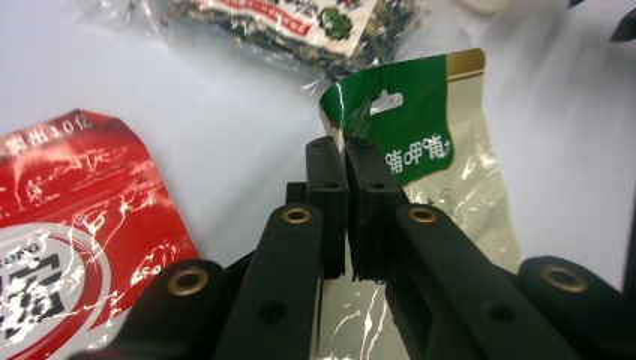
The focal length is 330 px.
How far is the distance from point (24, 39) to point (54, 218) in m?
0.133

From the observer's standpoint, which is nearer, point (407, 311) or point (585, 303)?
point (585, 303)

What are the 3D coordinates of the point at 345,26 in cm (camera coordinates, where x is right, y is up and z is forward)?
(2.0, 11.2, 23.5)

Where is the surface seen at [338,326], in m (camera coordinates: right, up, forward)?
(0.010, -0.069, 0.155)

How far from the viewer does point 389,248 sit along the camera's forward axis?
0.082 m

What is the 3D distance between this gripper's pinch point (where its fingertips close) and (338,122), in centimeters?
1.5

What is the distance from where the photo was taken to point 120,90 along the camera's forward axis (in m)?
0.198

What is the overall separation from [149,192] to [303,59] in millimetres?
124

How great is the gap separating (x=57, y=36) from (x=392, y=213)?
246 mm

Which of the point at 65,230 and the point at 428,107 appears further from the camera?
the point at 65,230

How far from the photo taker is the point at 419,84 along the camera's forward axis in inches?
4.72

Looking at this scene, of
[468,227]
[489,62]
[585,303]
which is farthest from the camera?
[489,62]

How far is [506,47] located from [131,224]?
0.321 metres

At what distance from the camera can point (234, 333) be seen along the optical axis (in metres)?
0.047

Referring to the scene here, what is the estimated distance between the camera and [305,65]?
0.211 metres

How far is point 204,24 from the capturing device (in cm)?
21.4

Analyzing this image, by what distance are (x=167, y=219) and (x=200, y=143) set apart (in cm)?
5.1

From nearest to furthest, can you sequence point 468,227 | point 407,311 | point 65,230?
point 407,311, point 65,230, point 468,227

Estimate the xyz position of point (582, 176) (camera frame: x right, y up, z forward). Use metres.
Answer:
(0.192, 0.003, 0.234)

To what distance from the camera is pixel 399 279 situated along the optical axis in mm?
78

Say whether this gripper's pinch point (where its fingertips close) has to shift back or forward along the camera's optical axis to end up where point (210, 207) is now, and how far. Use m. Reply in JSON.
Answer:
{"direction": "forward", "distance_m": 0.066}

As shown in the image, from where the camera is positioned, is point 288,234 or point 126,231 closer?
point 288,234

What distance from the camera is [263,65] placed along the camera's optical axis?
0.227m

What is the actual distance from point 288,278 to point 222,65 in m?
0.198

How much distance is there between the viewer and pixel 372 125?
117 mm

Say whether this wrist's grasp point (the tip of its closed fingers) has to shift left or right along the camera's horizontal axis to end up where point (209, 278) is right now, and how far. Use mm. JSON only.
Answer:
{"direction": "left", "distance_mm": 25}

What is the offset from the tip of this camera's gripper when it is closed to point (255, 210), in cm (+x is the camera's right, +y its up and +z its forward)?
(-3.8, -2.1, 7.0)
